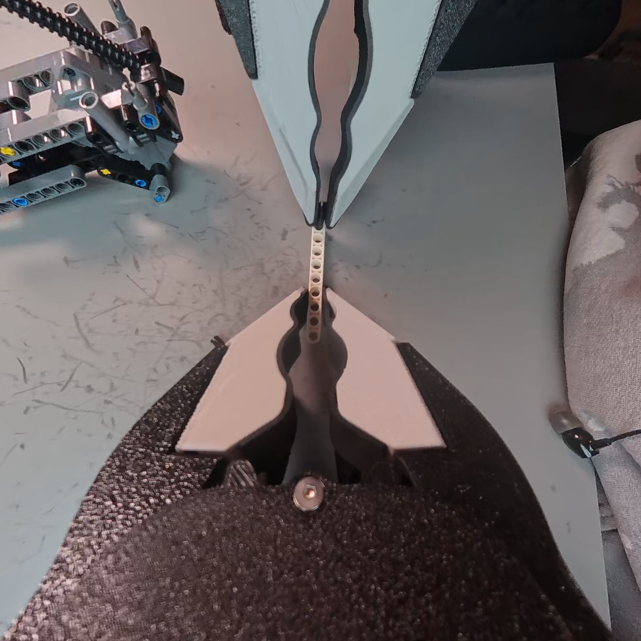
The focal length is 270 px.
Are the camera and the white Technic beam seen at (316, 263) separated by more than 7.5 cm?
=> Yep.
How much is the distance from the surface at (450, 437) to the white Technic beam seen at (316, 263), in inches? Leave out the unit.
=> 4.5
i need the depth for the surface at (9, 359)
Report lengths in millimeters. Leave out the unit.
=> 140
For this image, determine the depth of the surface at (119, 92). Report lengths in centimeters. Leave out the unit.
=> 11.6
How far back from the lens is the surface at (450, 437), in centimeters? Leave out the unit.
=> 6.6
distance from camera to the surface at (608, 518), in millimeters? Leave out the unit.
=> 136
